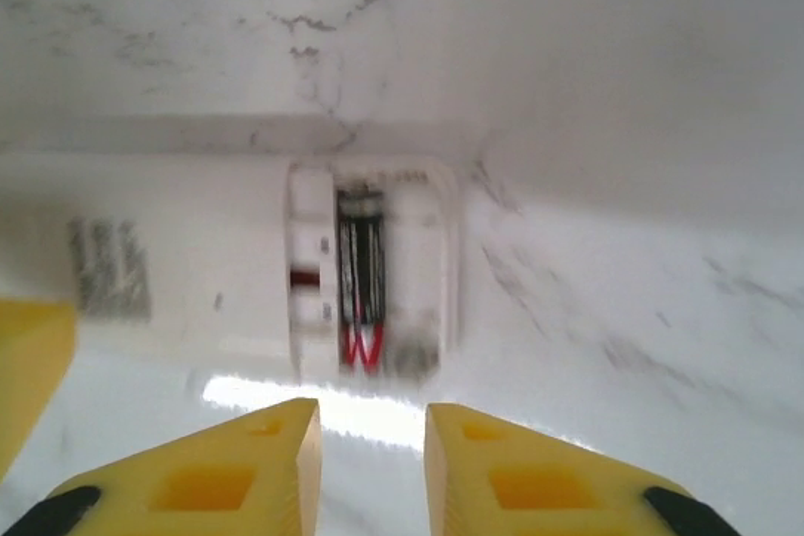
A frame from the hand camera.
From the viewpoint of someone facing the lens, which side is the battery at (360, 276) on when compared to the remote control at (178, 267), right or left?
Left.
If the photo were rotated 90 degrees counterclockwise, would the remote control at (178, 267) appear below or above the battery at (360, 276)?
Below.
